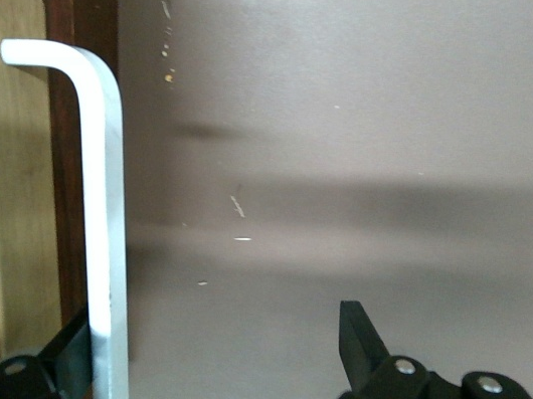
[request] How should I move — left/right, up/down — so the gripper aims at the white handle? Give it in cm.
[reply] Left by 3.6 centimetres, then up by 9.0 centimetres.
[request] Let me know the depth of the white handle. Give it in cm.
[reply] 11.6 centimetres.
